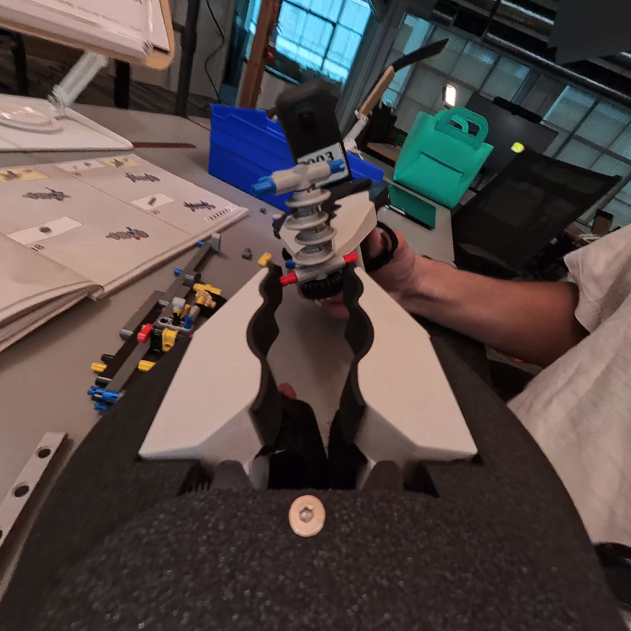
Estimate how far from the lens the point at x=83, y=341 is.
About 0.197 m from the camera.
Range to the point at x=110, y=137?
It's about 0.455 m away.
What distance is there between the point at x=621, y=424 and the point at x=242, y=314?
Close to 0.249 m.
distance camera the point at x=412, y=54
It's 1.321 m away.
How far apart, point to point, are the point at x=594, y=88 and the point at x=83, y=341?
Roughly 7.376 m.
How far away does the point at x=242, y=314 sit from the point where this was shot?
0.104 m or so.
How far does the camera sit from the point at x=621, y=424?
It's 0.196 m away.
